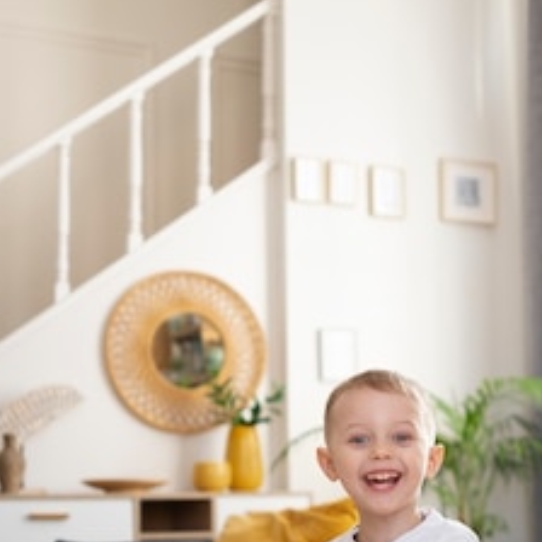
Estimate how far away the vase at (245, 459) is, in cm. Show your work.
Edges: (242, 424), (245, 493)
Actual size ≈ 25.7 cm
Size in pixels = √((245 − 242)² + (493 − 424)²) = 69 px
Focal length ≈ 1440 px
Depth = focal length × actual size / size in pixels = 1440 × 25.7 / 69 = 536.3 cm
